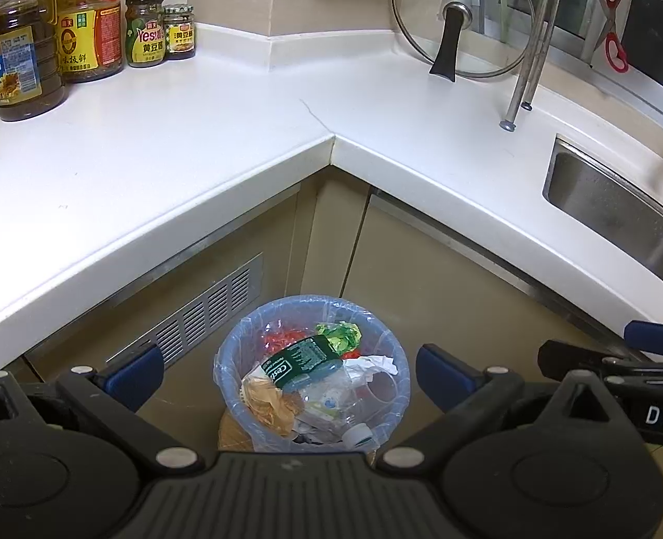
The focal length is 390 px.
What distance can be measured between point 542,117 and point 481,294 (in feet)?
1.787

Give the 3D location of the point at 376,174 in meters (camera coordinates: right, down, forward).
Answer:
(0.050, -0.102, 0.412)

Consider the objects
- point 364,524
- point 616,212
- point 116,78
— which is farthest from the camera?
point 616,212

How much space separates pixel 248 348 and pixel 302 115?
12.47 inches

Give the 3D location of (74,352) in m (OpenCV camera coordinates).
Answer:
(-0.218, 0.074, 0.273)

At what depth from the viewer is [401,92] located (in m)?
0.590

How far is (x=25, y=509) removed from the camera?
0.038m

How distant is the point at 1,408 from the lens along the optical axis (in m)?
0.065

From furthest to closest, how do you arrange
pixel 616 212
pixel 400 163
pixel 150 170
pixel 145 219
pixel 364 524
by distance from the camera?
pixel 616 212 > pixel 400 163 > pixel 150 170 > pixel 145 219 > pixel 364 524

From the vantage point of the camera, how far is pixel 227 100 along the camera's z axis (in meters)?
0.452

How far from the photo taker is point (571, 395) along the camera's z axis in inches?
2.96

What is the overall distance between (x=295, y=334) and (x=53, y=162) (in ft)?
1.325

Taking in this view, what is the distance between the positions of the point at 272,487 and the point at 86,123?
1.525 feet

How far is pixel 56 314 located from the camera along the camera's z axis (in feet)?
0.702

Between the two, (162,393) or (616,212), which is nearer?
(162,393)

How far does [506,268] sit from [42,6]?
658 mm

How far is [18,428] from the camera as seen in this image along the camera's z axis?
55 millimetres

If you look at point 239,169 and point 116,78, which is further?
point 116,78

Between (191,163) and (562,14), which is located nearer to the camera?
(191,163)

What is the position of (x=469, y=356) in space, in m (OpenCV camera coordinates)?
(0.187, 0.118, 0.490)

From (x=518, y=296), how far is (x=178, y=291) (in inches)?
14.45

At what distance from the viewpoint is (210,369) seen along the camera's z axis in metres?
0.508

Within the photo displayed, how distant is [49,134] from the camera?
0.341 meters
